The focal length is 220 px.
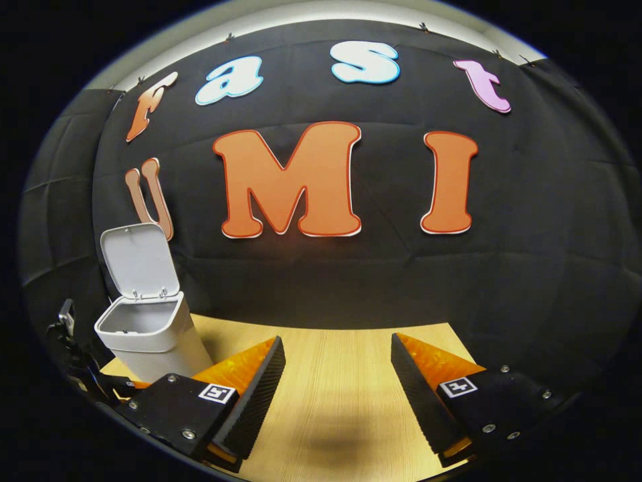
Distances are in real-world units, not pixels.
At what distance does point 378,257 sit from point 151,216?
29.07 inches

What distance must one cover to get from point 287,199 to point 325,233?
0.430 feet

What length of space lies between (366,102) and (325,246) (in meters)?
0.42

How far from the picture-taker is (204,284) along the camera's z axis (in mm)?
626

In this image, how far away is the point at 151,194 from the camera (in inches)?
20.56

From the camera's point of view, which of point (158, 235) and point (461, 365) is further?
point (158, 235)

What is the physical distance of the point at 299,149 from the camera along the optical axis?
1.501 ft

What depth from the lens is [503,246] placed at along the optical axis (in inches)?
19.18

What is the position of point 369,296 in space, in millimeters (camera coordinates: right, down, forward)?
(136, 178, 577)

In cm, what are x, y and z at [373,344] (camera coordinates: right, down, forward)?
(15.7, 35.6, 57.3)

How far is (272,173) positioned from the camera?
18.97 inches

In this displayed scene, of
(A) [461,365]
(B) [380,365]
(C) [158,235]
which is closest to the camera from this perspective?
(A) [461,365]

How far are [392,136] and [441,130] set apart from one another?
0.14m

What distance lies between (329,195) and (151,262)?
17.59 inches

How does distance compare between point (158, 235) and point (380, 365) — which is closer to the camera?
point (158, 235)

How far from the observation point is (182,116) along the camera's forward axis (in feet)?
1.47

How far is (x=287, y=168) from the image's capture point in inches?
18.70

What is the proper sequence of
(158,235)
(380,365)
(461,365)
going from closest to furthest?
(461,365) < (158,235) < (380,365)

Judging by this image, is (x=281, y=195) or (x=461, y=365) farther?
(x=281, y=195)

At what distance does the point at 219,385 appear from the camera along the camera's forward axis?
7.5 centimetres

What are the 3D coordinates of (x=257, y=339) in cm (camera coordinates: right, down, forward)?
(-21.0, 35.9, 61.0)

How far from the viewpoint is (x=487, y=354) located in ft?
2.00

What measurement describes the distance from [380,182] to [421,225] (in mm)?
160
